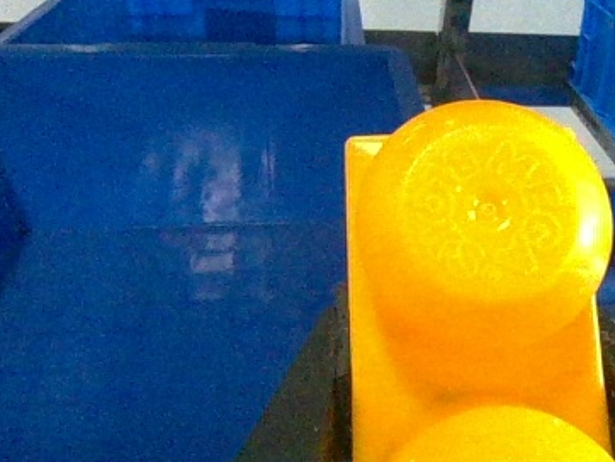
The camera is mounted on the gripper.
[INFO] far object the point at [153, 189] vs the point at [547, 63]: The point at [547, 63]
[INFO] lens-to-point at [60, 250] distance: 61.7 cm
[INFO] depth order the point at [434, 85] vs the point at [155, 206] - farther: The point at [434, 85]
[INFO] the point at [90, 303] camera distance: 56.7 cm
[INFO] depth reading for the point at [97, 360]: 52.2 cm
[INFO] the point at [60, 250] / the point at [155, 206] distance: 8.6 cm
